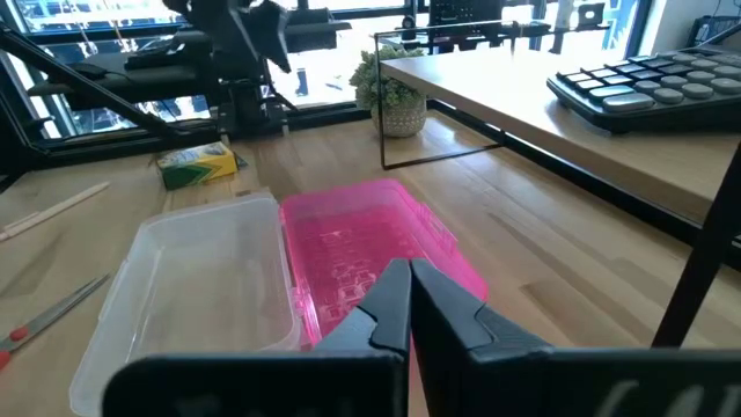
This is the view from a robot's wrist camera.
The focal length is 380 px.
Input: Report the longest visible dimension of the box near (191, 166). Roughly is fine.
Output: Approximately 93 millimetres
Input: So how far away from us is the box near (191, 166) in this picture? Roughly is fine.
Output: Approximately 511 millimetres
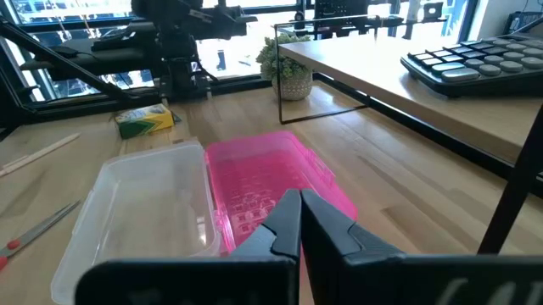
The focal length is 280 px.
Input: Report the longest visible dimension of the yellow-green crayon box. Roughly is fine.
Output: Approximately 94 millimetres
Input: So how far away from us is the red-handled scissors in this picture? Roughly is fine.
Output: Approximately 290 millimetres
